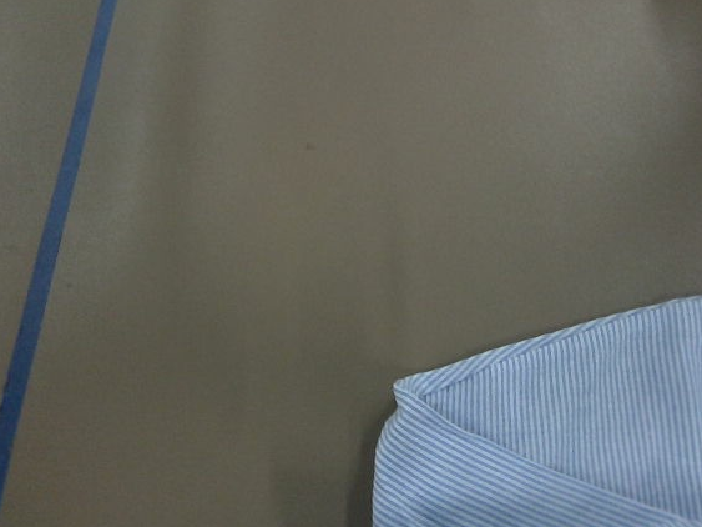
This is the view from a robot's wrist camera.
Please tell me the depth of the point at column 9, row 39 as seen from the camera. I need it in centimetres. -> Approx. 32.1cm.
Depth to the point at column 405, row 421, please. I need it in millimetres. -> Approx. 231mm.
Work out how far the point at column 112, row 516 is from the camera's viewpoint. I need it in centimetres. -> Approx. 23.3cm.
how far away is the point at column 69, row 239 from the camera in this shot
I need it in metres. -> Approx. 0.276m.
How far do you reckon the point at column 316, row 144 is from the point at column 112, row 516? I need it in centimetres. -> Approx. 18.7cm.
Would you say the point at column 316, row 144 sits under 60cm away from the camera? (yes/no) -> Yes.
